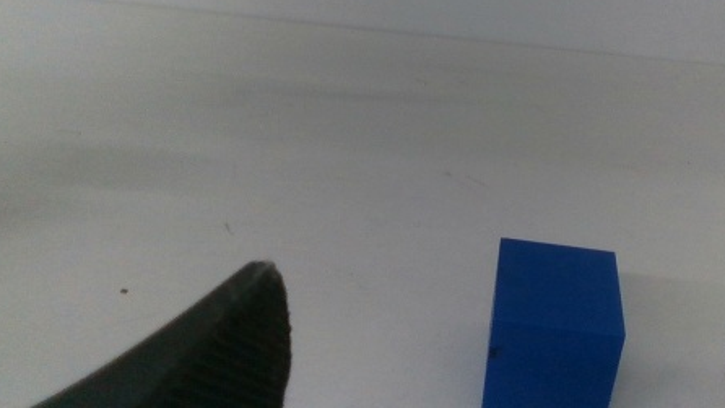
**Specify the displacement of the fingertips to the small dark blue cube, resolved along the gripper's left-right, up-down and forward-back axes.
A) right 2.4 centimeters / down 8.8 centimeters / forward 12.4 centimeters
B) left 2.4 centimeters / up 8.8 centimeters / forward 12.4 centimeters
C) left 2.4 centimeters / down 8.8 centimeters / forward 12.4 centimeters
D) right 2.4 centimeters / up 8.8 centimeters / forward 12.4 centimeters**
A)

